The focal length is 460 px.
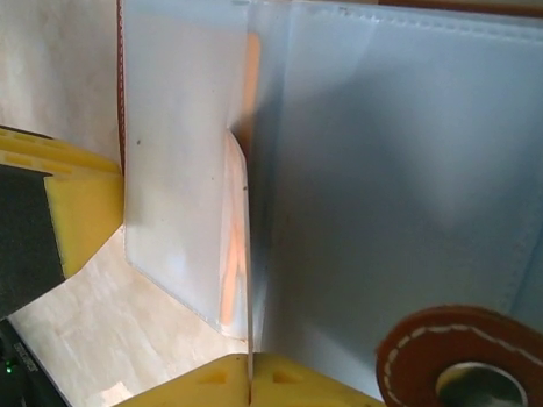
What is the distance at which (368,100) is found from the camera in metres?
0.092

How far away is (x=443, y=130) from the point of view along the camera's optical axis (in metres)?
0.083

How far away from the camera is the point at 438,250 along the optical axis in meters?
0.088

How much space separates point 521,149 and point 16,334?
17.33 inches

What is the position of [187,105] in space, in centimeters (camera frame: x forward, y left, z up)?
(12.6, 2.3, 2.7)

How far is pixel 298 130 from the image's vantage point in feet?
0.348

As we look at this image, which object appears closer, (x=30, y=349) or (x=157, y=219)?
(x=157, y=219)

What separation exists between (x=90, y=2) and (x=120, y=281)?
121mm

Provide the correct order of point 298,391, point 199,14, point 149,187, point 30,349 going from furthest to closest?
point 30,349, point 149,187, point 199,14, point 298,391

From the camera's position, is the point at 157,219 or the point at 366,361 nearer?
the point at 366,361

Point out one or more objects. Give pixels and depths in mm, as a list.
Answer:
- orange card (235, 235): 122 mm

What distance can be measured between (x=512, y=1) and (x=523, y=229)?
37mm

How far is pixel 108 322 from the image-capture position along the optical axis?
23.4cm

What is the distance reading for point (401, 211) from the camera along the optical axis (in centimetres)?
9.2

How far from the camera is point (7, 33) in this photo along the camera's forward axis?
24.8cm

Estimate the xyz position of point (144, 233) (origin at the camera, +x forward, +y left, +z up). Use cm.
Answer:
(15.7, 4.4, -1.0)

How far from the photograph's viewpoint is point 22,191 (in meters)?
0.132

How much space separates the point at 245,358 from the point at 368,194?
4.1 centimetres
